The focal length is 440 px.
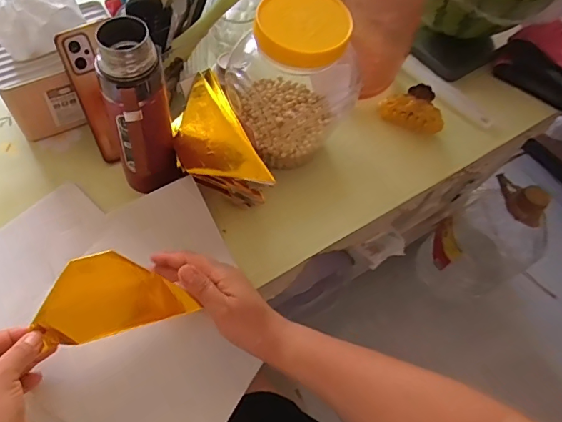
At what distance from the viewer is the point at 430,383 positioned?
1.296 feet

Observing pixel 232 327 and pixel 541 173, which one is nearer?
pixel 232 327

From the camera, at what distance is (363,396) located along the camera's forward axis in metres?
0.408

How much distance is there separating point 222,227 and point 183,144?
0.358 ft

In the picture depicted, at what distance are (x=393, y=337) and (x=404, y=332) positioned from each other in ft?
0.131

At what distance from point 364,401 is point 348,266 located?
537 millimetres

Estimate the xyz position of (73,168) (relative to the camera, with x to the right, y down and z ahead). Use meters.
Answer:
(-0.276, -0.057, 0.557)

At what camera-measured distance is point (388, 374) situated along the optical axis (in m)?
0.406

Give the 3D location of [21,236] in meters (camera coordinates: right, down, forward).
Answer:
(-0.298, 0.029, 0.472)

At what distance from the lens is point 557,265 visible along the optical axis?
120.3cm

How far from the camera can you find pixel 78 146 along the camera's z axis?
567mm

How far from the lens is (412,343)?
1447mm

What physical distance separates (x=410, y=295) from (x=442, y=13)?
2.841 ft

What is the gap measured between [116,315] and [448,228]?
0.745 m

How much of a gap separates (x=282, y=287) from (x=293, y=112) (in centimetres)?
21.9

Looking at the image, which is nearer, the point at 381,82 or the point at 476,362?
the point at 381,82

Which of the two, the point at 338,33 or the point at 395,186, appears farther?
the point at 395,186

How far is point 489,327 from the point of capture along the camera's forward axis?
1.340 metres

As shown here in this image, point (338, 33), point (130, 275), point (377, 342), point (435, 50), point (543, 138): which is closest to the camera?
point (130, 275)

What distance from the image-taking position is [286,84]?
59.7cm

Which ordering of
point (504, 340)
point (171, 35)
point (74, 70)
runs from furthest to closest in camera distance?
point (504, 340) > point (171, 35) > point (74, 70)

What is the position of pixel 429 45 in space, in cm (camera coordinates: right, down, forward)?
(21.9, -25.1, 71.4)

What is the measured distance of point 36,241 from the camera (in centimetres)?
47.4
